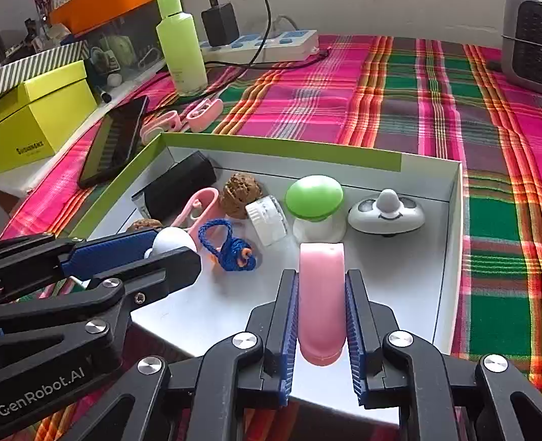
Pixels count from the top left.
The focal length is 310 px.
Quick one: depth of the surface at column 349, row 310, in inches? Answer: 3.8 in from the camera.
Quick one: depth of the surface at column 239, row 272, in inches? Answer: 7.4 in from the camera.
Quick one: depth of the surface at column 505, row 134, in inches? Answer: 8.3 in from the camera.
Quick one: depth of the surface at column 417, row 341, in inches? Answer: 2.9 in from the camera.
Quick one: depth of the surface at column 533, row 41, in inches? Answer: 8.2 in from the camera.
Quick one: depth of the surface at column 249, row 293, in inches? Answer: 7.0 in from the camera.
